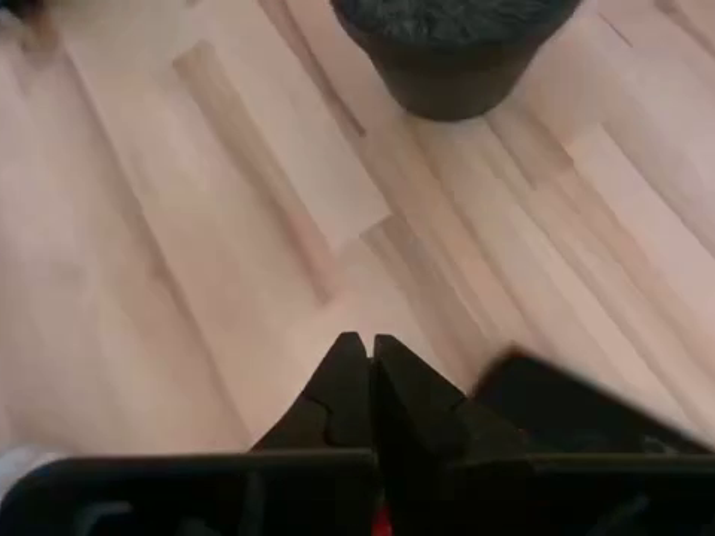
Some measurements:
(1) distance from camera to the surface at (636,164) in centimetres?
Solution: 26.3
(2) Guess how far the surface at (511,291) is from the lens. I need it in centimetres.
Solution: 26.1
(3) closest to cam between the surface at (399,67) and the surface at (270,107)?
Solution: surface at (399,67)
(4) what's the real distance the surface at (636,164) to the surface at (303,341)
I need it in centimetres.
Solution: 20.3
